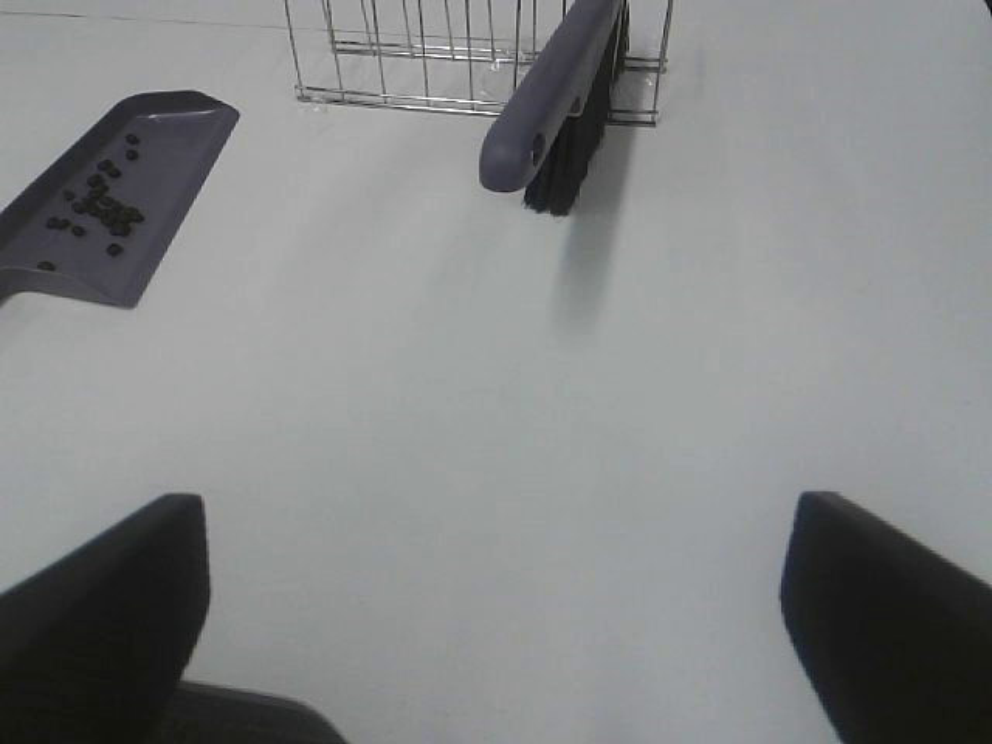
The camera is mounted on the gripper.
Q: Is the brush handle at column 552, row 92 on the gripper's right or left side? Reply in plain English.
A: For alignment with the brush handle at column 552, row 92, the direction of travel is right.
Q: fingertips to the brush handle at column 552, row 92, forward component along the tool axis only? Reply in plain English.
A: The remaining forward travel before the fingers are even with the brush handle at column 552, row 92 is 13.2 inches.
